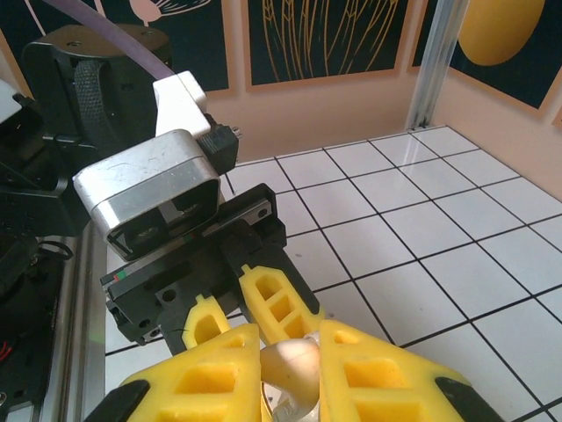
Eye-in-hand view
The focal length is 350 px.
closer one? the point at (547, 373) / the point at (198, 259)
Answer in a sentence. The point at (198, 259) is closer to the camera.
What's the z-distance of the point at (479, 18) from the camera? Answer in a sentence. The depth is 633 mm.
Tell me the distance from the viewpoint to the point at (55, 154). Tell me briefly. Roughly 196 mm.
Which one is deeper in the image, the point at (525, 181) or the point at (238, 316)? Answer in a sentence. It's the point at (525, 181).
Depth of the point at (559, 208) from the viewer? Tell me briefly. Around 552 mm.
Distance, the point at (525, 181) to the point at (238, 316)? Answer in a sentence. I get 553 mm.
